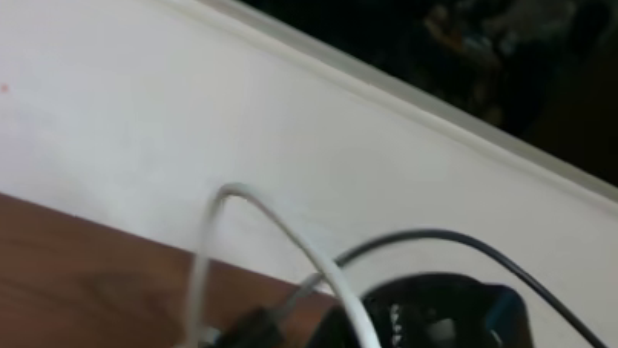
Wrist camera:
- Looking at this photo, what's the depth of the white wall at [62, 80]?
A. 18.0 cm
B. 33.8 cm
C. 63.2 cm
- C
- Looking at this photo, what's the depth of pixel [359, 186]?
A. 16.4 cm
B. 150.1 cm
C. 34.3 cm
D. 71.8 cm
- D
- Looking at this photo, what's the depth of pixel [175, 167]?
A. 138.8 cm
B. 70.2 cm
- B
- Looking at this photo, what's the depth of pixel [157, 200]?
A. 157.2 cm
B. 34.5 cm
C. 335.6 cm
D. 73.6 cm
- D
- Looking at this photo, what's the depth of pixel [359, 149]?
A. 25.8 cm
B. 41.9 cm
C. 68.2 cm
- C
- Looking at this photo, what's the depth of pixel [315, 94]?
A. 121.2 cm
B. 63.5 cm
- B
